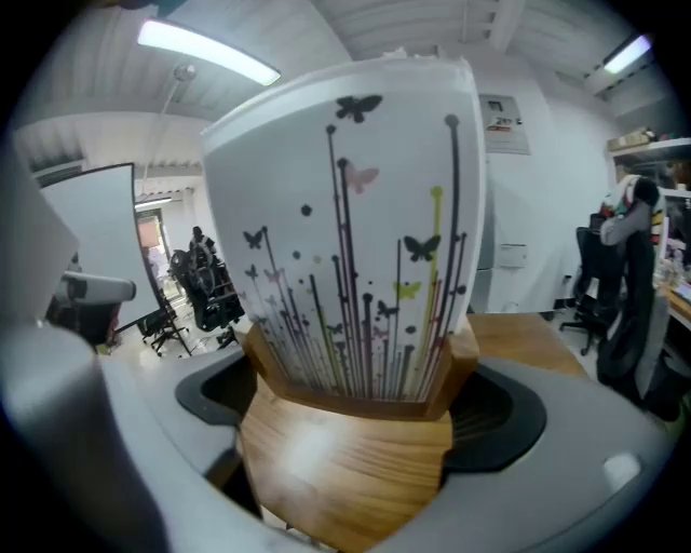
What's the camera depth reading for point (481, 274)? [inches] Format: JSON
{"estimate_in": 38.1}
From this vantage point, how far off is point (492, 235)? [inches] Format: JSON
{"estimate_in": 34.2}
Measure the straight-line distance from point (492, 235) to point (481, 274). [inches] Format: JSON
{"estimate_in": 11.1}
